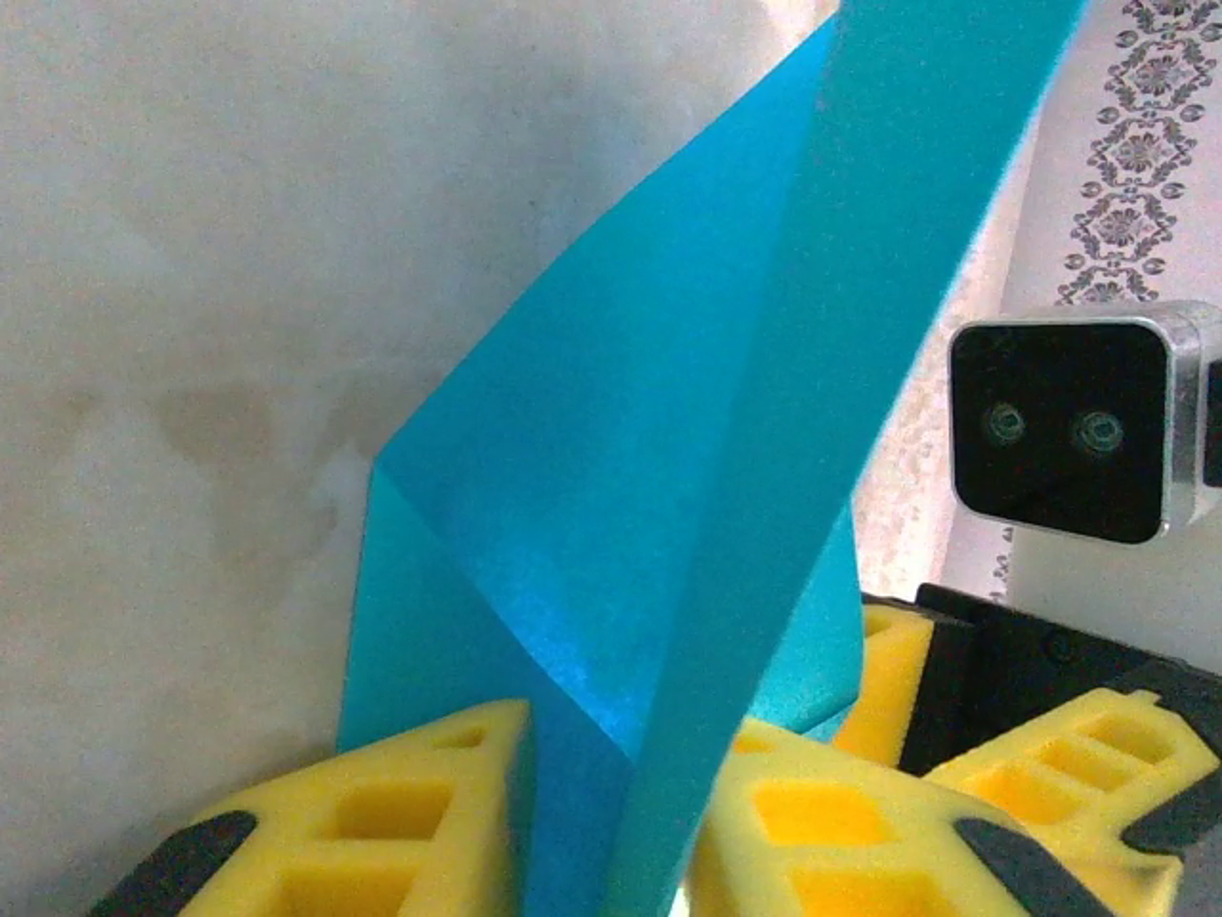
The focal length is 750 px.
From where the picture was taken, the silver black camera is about 0.134 metres away.
